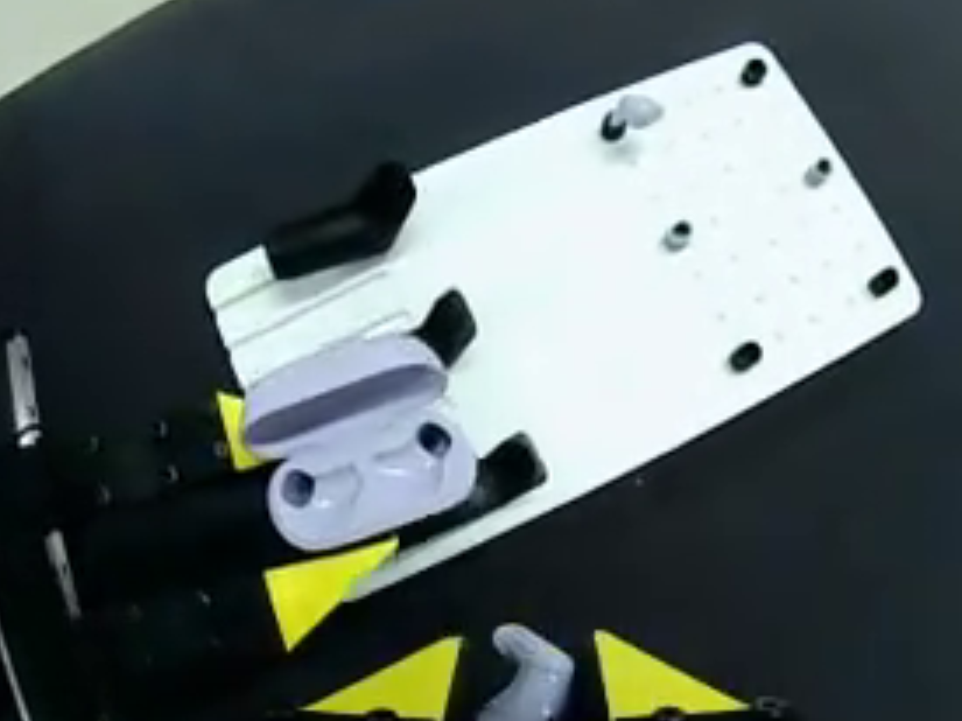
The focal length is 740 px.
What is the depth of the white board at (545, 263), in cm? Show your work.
Actual size ≈ 16.0 cm
Edges: (487, 143), (643, 468)
Size in pixels = √((643 − 487)² + (468 − 143)²) = 361 px
Depth = focal length × actual size ÷ size in pixels = 740 × 16.0 ÷ 361 = 32.8 cm
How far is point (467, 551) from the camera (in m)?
0.296
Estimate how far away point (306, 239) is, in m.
0.284
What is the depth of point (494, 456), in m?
0.273
